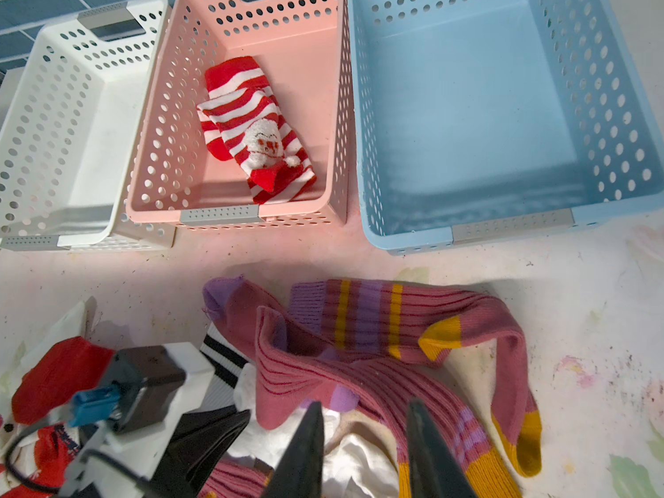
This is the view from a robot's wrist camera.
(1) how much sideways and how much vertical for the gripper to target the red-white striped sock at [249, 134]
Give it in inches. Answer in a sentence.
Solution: Translate 4.5 inches left and 1.7 inches up.
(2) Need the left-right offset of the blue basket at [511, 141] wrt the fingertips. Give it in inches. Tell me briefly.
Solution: Should be 6.3 inches right.
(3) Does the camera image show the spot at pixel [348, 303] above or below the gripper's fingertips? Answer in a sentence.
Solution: The spot at pixel [348, 303] appears above the gripper's fingertips in the camera image.
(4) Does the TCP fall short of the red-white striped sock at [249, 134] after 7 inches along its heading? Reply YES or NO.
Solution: YES
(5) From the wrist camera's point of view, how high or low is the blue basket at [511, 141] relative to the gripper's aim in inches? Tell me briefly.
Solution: Roughly 1.4 inches up.
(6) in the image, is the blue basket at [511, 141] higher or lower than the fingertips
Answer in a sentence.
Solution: In the image, the blue basket at [511, 141] appears higher than the fingertips.
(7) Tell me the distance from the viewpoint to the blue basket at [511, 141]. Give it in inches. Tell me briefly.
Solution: Estimated at 12.4 inches.
